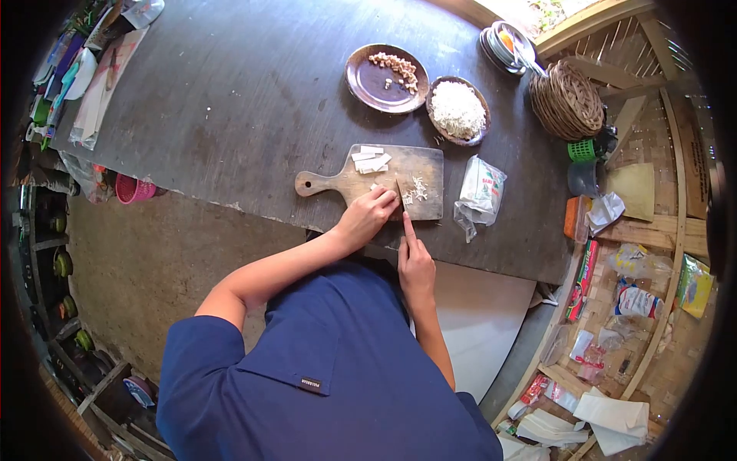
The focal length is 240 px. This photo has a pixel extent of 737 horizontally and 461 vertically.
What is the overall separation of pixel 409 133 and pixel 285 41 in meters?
0.388

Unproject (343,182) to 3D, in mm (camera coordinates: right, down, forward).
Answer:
(-45, -80, 472)

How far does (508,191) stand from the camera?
22.46 inches

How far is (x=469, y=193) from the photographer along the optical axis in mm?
518

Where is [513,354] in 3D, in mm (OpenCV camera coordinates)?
(654, 586, 774)

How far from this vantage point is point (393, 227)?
524mm

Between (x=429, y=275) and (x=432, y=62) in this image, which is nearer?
(x=429, y=275)

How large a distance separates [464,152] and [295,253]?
1.506 feet

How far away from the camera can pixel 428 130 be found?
0.515m

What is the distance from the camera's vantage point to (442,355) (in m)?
0.419

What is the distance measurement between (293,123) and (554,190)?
33.28 inches

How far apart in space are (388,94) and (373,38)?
0.180 metres

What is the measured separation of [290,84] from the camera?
442 mm

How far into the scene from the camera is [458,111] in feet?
1.573

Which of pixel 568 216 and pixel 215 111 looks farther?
pixel 568 216

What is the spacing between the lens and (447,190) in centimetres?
53.4

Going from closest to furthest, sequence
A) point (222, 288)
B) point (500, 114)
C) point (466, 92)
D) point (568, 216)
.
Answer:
point (222, 288) → point (466, 92) → point (500, 114) → point (568, 216)

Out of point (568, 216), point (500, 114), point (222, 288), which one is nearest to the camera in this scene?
point (222, 288)

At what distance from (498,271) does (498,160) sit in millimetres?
316

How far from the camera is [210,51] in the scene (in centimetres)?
38.4

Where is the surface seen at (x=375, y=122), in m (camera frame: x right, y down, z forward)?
(0.021, -0.220, 0.488)

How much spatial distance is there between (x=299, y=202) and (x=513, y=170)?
57.9 cm

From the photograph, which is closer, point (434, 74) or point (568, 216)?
point (434, 74)
